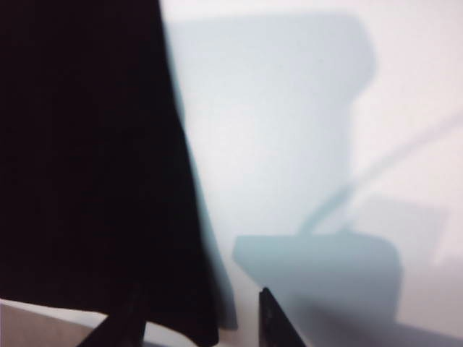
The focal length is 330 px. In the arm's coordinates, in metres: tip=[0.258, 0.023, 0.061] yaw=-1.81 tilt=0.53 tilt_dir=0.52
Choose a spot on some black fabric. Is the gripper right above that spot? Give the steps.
Black fabric: at (98, 217)
Where the gripper would land: (250, 252)
Gap right in the picture ≈ -0.073 m
Gap up in the picture ≈ 0.006 m
Picture right, in the arm's axes = (cos(yaw), sin(yaw)) = (cos(-1.81), sin(-1.81)) = (-0.237, -0.972)
Picture up, in the arm's axes = (-sin(yaw), cos(yaw)) = (0.972, -0.237)
Move = gap right · picture right + gap up · picture up = -0.073 · (-0.237, -0.972) + 0.006 · (0.972, -0.237) = (0.023, 0.070) m
New position = tip + move = (0.258, 0.023) + (0.023, 0.070) = (0.281, 0.093) m
Distance to move = √(0.023² + 0.070²) = 0.074 m
Lined up (within 0.02 m)? 0.074 ≥ 0.02, so no
